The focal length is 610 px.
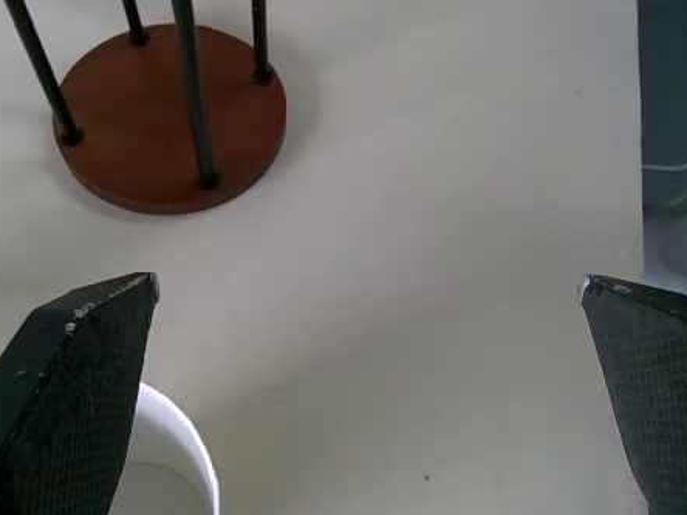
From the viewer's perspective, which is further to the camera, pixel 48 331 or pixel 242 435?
pixel 242 435

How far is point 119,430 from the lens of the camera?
0.268 ft

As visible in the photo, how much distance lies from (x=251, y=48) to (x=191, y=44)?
10.1 cm

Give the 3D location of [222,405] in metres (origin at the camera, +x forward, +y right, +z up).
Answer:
(0.222, -0.044, -0.054)

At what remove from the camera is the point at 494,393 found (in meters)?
0.239

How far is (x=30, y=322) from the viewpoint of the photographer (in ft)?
0.239

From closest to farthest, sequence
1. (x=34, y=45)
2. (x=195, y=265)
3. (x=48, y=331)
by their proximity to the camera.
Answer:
1. (x=48, y=331)
2. (x=34, y=45)
3. (x=195, y=265)

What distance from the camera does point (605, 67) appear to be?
1.050ft

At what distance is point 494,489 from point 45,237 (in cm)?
19.8

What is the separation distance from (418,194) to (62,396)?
0.219 m

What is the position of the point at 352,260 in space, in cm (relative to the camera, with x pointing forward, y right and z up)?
(25.4, 0.3, -0.1)

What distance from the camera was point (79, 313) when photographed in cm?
7.4

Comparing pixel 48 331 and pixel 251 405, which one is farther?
pixel 251 405

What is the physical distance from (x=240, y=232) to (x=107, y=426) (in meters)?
0.179

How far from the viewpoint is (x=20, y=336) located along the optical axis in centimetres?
7.0

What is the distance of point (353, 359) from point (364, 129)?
10.9cm

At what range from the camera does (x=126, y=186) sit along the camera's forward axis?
0.791ft

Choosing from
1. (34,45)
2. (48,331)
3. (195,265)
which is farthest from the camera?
(195,265)

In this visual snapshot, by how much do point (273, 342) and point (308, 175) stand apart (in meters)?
0.078

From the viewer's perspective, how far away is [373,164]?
0.275 meters

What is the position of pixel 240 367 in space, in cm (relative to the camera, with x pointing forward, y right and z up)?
(22.9, -3.9, -4.1)

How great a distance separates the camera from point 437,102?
0.968 ft

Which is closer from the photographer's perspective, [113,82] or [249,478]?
[249,478]
